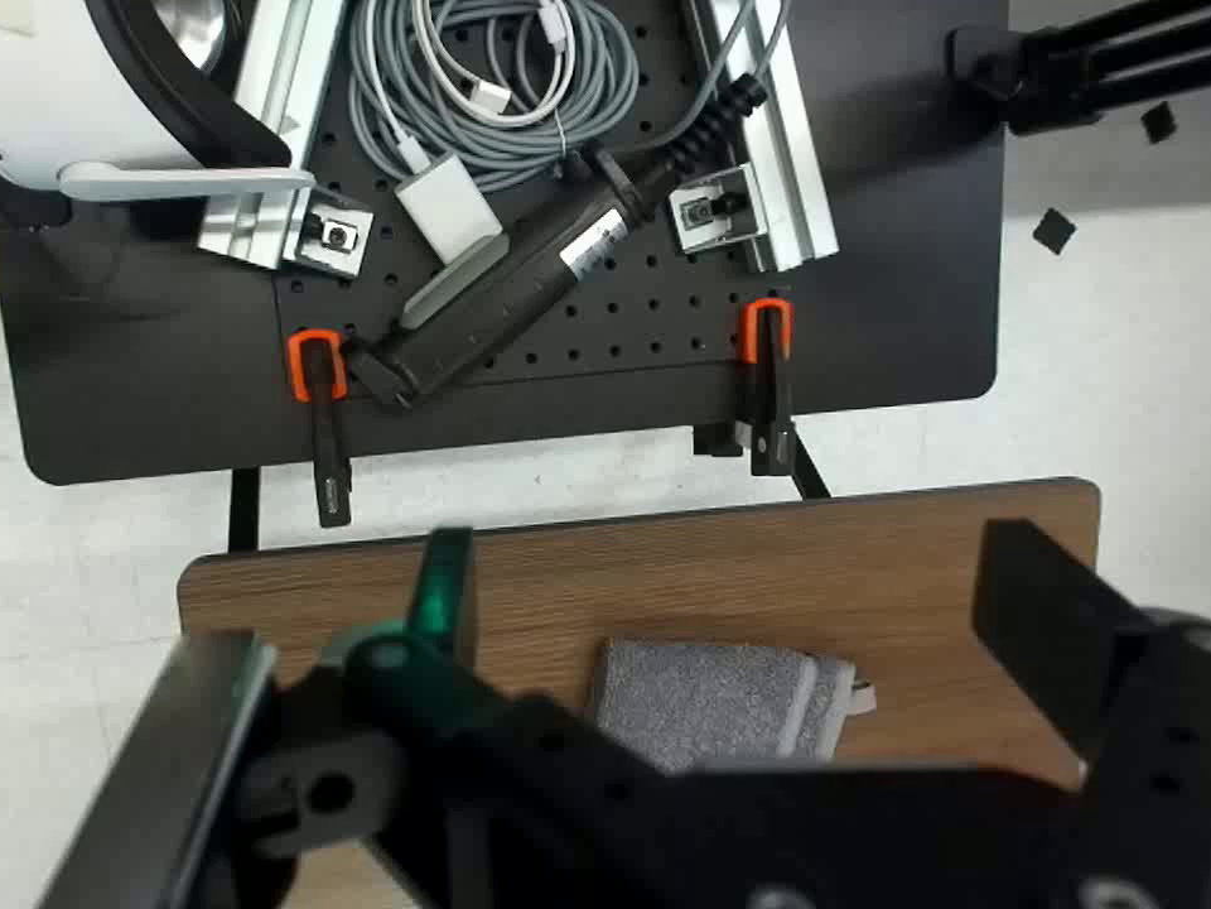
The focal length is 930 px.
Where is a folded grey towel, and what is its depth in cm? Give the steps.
Location: (714, 695)
Opposite edges: (590, 701), (855, 714)
Apparent size = sqrt((855 - 590)^2 + (714 - 701)^2) = 265 px
Actual size ≈ 18.8 cm
Depth = focal length * actual size / apparent size = 930 * 18.8 / 265 = 66.0 cm
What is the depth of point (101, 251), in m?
0.495
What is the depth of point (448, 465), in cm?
127.7
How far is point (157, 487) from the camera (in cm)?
118.9
